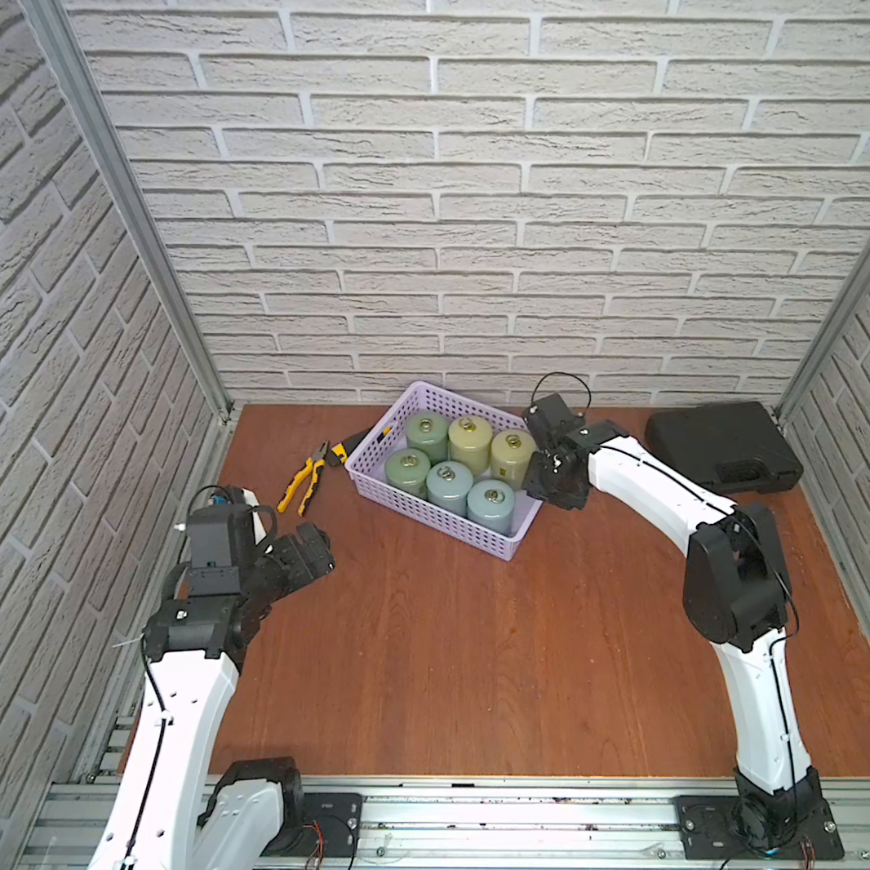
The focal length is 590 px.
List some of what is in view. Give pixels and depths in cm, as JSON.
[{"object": "lilac perforated plastic basket", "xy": [367, 463], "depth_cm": 108.0}, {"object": "black plastic tool case", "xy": [736, 448], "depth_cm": 108.9}, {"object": "yellow black pliers", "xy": [326, 455], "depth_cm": 112.8}, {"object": "yellow black utility knife", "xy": [343, 450], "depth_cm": 112.9}]
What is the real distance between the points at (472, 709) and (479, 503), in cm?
31.5
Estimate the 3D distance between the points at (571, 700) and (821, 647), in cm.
40.4
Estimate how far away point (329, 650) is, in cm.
90.8
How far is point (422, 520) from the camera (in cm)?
103.7
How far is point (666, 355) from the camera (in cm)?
117.2
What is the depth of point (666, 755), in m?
0.819
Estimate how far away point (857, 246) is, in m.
0.986
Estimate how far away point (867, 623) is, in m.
0.988
